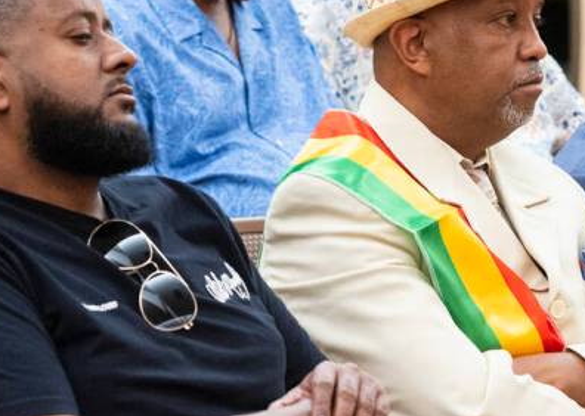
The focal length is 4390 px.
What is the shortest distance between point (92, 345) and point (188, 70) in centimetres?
238

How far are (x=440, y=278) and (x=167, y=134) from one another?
1704mm

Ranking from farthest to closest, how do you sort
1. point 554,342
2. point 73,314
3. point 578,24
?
point 578,24, point 554,342, point 73,314

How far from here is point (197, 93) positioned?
7.04m

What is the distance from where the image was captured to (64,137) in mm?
4966

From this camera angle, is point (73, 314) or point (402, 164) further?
point (402, 164)

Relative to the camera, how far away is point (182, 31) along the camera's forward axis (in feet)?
23.3

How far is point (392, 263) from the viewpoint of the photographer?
17.3 feet

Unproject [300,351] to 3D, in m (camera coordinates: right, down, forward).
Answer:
(0.01, 0.17, 5.25)

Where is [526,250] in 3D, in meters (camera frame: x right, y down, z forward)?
(0.30, 0.05, 5.65)

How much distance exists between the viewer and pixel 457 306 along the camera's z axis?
5.39 meters

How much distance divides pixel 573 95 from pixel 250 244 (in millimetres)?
2454

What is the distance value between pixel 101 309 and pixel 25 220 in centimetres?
16

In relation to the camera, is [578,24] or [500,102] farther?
[578,24]

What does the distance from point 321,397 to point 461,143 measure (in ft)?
3.52

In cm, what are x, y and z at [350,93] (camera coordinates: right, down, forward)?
(11, -21, 803)

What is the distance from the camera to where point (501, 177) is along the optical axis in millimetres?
5823

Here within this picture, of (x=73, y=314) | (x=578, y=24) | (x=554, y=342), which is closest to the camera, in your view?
(x=73, y=314)

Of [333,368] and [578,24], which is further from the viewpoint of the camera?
[578,24]

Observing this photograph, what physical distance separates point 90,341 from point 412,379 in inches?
22.1

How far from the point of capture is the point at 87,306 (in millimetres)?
4740

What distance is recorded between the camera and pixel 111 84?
512cm

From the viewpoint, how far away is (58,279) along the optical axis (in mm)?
4741
